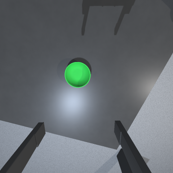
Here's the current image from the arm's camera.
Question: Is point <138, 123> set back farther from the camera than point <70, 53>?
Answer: Yep

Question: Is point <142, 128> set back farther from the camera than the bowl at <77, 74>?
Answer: Yep

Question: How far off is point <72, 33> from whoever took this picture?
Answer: 35.6 cm

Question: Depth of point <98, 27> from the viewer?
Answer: 35.1 cm

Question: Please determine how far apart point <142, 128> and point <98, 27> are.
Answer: 175.8 cm

